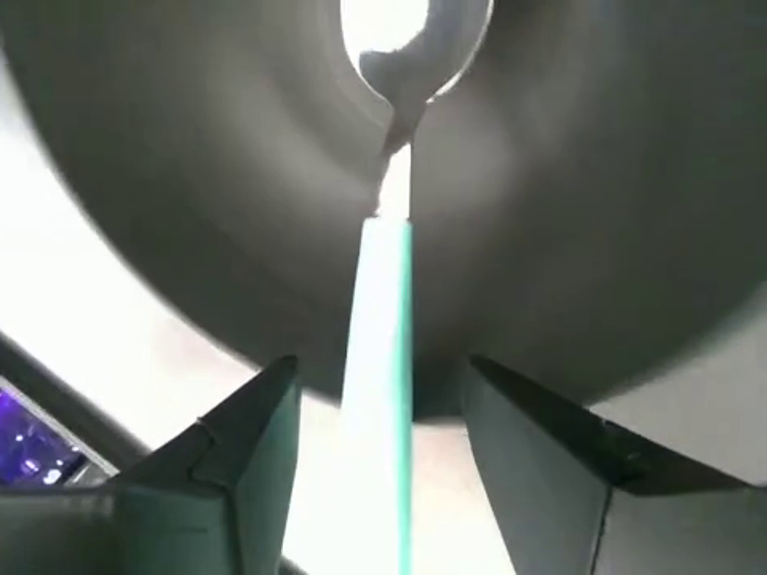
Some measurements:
The lateral and vertical move bringing the gripper in line with the teal-handled spoon seen at (385, 321) is 0 cm to the right and 1 cm up.
